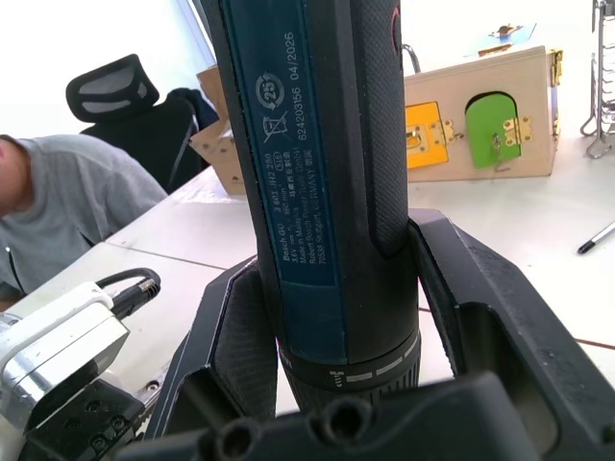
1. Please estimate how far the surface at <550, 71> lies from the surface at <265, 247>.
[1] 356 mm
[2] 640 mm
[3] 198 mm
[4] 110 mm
[1]
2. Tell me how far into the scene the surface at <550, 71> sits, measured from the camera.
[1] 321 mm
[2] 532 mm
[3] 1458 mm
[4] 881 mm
[1]
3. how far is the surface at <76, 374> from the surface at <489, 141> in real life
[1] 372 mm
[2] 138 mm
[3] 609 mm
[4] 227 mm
[1]
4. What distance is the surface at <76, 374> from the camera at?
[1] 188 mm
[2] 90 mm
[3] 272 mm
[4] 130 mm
[4]
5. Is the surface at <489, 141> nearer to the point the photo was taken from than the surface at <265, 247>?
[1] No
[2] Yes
[1]
